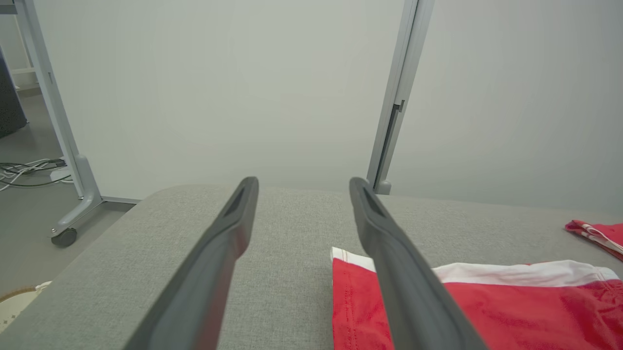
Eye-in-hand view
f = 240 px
### What is the distance between the camera and point (x=293, y=35)?
~24.6 inches.

### If I'm looking through this camera, how far away is point (x=564, y=314)?
~8.9 inches.

### Could you work out the distance between point (x=270, y=293) and point (x=543, y=47)?
~34.0 inches.

### Relative to the camera, is the garment seen at (x=511, y=311) nearer than point (x=543, y=47)? (yes/no)
Yes.

